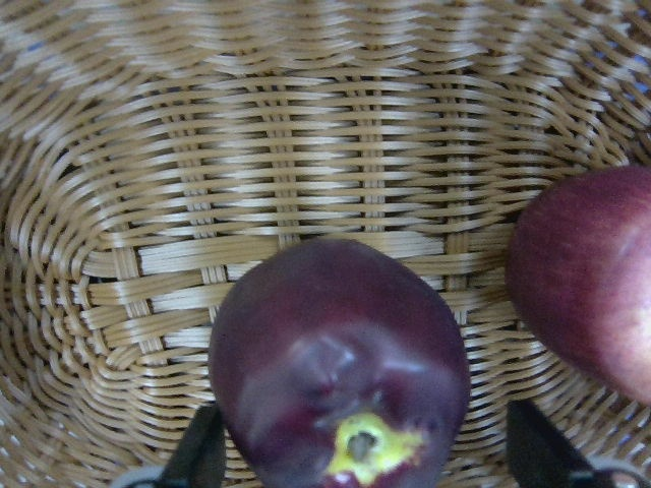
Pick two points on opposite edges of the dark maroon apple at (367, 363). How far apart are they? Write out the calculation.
Physical size ≈ 7.2 cm
Edge pixels: (210, 363), (467, 363)
Apparent size = 467 − 210 = 257 px
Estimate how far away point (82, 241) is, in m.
0.179
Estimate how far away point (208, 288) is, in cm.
18.5
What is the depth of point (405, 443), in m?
0.110
